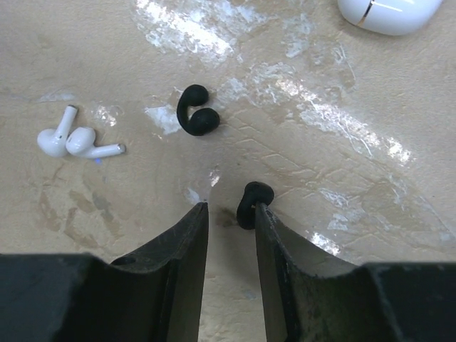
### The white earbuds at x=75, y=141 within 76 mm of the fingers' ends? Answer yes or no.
no

